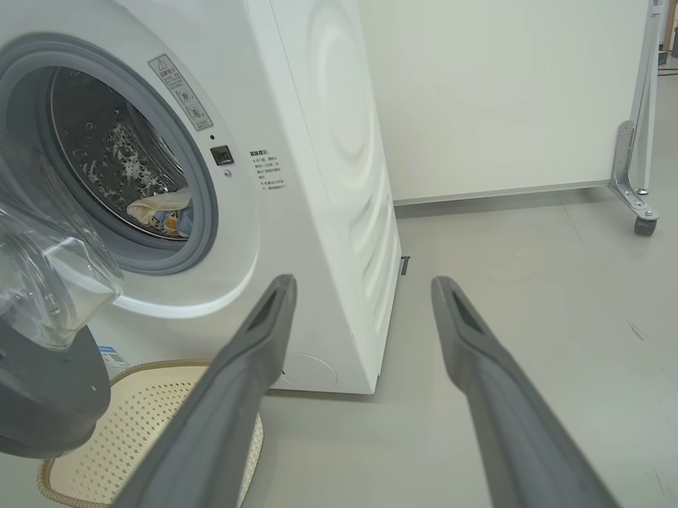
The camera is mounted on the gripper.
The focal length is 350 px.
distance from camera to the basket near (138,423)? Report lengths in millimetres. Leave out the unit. 596
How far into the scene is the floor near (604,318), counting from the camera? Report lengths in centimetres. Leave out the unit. 61.2
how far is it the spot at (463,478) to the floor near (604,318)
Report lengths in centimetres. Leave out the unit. 39.5
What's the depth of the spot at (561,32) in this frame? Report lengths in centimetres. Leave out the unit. 69.6
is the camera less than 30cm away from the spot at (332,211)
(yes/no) no
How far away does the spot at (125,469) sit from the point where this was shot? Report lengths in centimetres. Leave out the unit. 56.1
